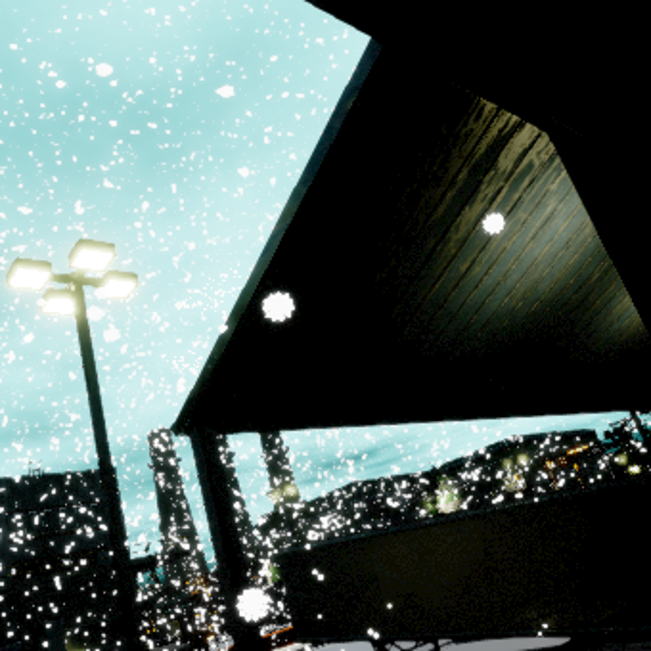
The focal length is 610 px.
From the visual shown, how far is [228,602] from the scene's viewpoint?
24.1 ft

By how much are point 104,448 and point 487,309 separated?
7059mm

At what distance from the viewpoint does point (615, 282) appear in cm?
1193

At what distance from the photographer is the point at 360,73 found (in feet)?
20.0

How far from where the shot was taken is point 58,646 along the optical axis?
2956cm

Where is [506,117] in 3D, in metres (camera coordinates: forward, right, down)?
(7.41, 2.09, -2.38)

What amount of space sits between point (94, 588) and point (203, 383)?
127ft

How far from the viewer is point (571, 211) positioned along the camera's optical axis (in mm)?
9475

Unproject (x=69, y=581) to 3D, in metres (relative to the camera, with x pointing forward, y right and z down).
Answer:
(38.73, -16.93, 17.02)

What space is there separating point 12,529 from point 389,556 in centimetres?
3235

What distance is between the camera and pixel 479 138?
7402mm

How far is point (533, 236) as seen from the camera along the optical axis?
939cm

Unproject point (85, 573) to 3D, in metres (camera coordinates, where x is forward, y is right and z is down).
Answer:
(36.79, -15.08, 15.65)

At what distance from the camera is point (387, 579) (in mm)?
15887

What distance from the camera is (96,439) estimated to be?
1077 centimetres
